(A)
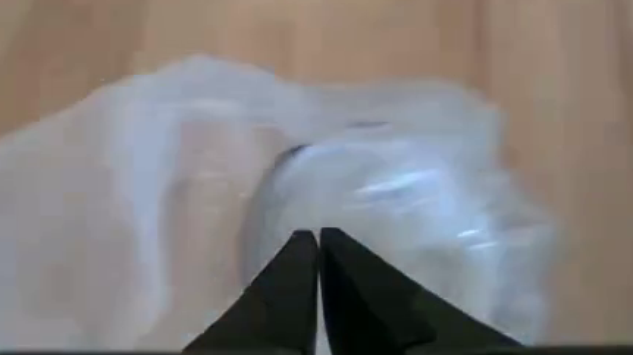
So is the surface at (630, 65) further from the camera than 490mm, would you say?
no
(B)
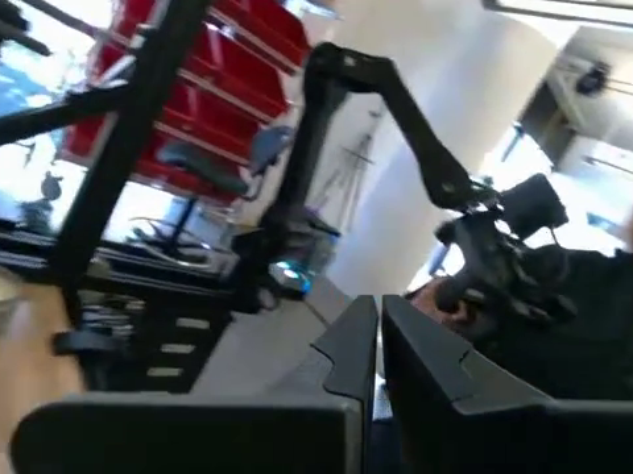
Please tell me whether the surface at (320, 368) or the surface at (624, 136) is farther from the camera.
The surface at (624, 136) is the farther one.
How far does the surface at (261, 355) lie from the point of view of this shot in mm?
Approximately 1948mm.
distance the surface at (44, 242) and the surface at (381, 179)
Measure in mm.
Estimated: 2696mm.
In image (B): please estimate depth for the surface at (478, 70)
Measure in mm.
Close to 2783mm.
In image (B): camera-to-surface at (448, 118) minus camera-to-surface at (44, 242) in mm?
Close to 2400mm.
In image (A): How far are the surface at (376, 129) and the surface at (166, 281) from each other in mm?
About 139mm apart.
